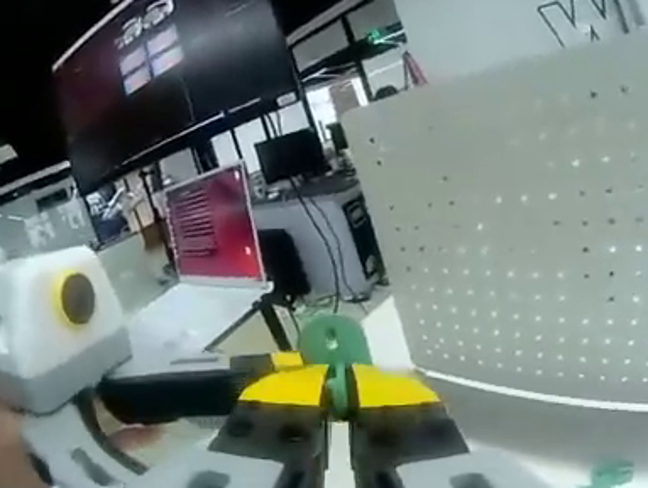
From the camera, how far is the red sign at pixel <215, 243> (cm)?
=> It's roughly 74.7 cm from the lens.
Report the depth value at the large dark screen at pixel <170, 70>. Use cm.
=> Close to 55.4 cm.
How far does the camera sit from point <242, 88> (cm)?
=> Close to 53.4 cm.
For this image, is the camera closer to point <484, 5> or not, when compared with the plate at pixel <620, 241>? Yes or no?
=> No.
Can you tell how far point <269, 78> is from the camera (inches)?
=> Its depth is about 20.4 in.
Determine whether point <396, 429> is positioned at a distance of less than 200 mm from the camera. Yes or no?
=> Yes.
